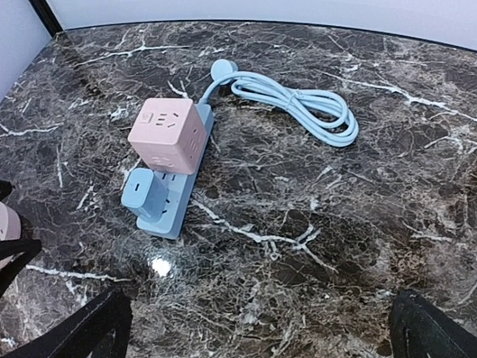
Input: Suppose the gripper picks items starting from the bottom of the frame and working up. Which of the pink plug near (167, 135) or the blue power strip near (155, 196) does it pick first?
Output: The blue power strip
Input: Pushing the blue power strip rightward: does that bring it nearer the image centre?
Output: Yes
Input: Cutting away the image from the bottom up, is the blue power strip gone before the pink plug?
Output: Yes
